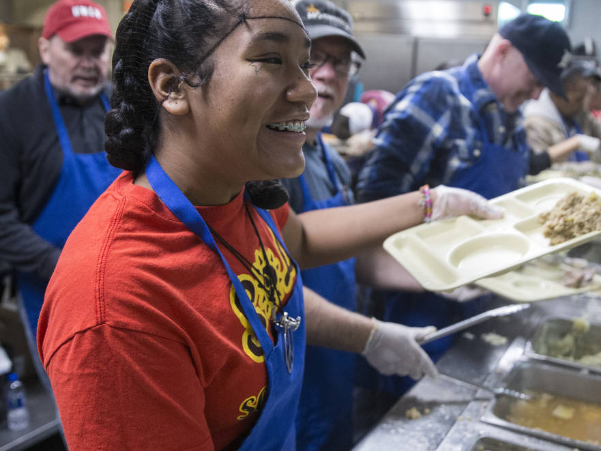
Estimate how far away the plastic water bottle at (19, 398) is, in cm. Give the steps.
Edges: (15, 373), (18, 431)
Actual size ~ 23.7 cm
Size in the image = sqrt((18 - 15)**2 + (431 - 373)**2) = 58 px
Focal length ~ 540 px
Depth = focal length * actual size / size in the image = 540 * 23.7 / 58 = 220.7 cm
